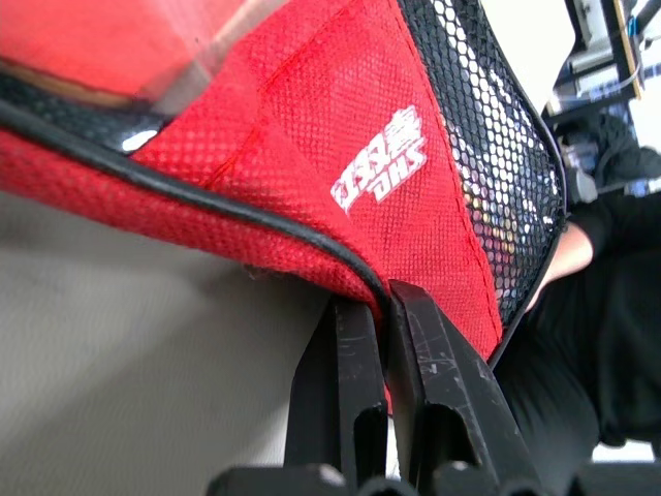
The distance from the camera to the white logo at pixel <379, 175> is 0.103 metres.
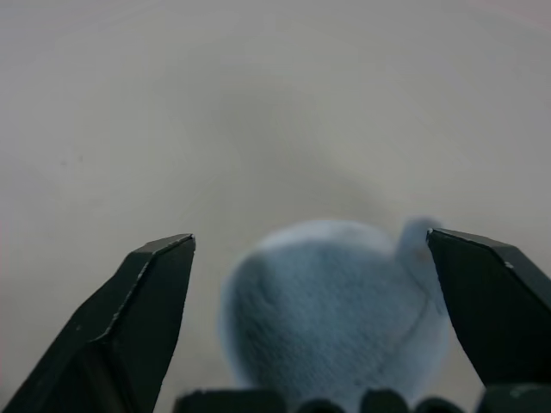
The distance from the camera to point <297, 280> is 0.105 metres.
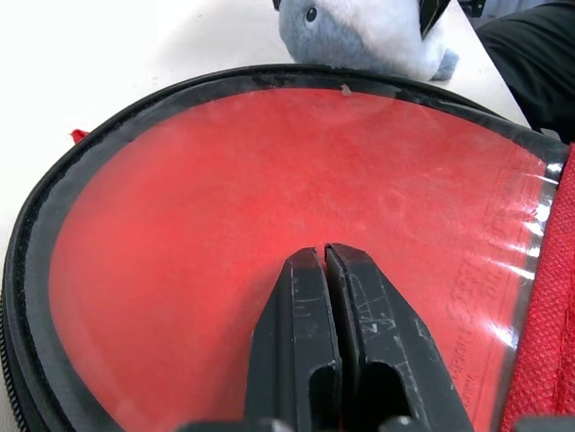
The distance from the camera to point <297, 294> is 0.074 metres.
